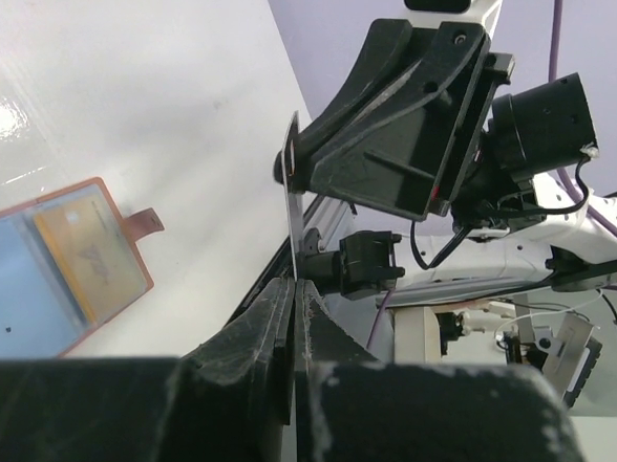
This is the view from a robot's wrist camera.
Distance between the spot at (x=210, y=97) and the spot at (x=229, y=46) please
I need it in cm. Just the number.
10.5

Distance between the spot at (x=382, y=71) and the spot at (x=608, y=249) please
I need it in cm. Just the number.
36.1

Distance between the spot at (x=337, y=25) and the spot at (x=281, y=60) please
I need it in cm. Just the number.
12.1

